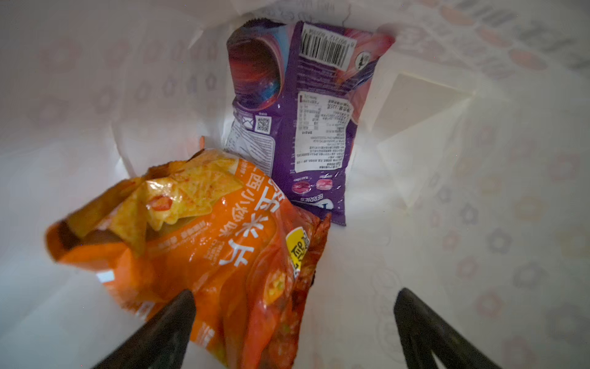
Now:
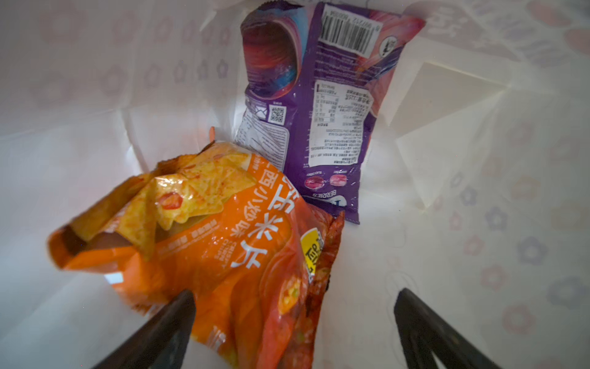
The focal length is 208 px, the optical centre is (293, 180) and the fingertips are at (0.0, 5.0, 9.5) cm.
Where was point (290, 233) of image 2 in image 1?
[275, 230]
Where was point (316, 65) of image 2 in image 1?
[298, 78]
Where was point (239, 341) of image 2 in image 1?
[227, 336]
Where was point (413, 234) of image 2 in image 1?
[397, 233]
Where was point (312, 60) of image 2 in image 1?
[294, 73]
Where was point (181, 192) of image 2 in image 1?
[171, 195]
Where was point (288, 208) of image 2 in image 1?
[273, 208]
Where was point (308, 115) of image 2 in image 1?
[293, 124]
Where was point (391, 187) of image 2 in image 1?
[375, 189]
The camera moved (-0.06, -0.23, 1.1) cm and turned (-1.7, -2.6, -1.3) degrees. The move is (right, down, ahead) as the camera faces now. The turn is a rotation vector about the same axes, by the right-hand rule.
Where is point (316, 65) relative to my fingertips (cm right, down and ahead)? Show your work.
In image 1: (298, 78)
Lens distortion: small
Without the rotation = (298, 78) rotated by (1.7, 2.6, 1.3) degrees = (310, 70)
Parallax in x = 310 - 316 = -6 px, too small to triangulate
Depth by eye ≈ 15.4 cm
Right of the camera ≈ 1.7 cm
Down from the camera ≈ -8.0 cm
Offset = (right, down, depth) - fingertips = (1.7, -8.0, 15.4) - (0.0, 5.0, 9.5) = (1.7, -13.0, 5.9) cm
Between the fingers? no
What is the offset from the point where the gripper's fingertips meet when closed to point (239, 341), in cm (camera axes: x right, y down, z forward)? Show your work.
In image 1: (227, 336)
Lens distortion: small
Without the rotation = (227, 336) rotated by (1.7, 2.6, 1.3) degrees = (235, 323)
Parallax in y = 323 - 341 = -18 px
Pixels from centre = 323 - 180 = 143 px
Depth = (focal length · move down - pixels from centre · move ahead) / parallax = (208 · (-0.23) - 143 · 1.1) / (-18) = (-47.84 - 157.3) / (-18) = -205.14 / (-18) = 11.4 cm
Right of the camera ≈ -3.0 cm
Down from the camera ≈ 8.3 cm
Offset = (right, down, depth) - fingertips = (-3.0, 8.3, 11.4) - (0.0, 5.0, 9.5) = (-3.0, 3.3, 1.9) cm
Between the fingers? no
